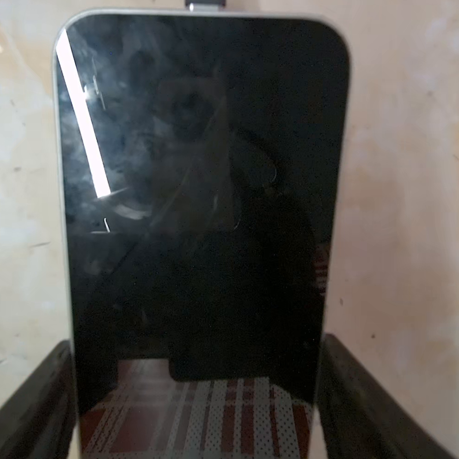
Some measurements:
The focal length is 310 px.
[request] Please give the horizontal and the vertical move that line up the jaws with the phones at column 202, row 185.
[reply] 2mm to the right; 55mm up
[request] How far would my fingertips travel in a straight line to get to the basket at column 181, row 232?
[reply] not visible
